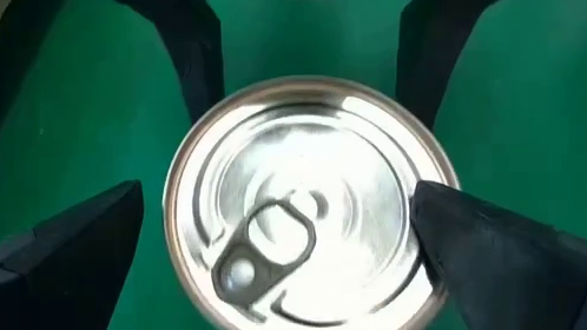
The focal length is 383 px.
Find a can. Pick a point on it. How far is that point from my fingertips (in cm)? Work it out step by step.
Where the fingertips would meet: pixel (284, 200), depth ≈ 11.0 cm
Can: pixel (308, 213), depth ≈ 11.1 cm
Forward = object depth − fingertip depth = 11.1 − 11.0 = 0.1 cm
Right of the fingertips ≈ 0.7 cm
Down from the fingertips ≈ 0.4 cm
Straight-line distance = √(forward² + right² + down²) = √(0.1² + 0.7² + 0.4²) = 0.8 cm
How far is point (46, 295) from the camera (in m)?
0.063
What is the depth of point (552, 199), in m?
0.140
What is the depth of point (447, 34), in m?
0.119
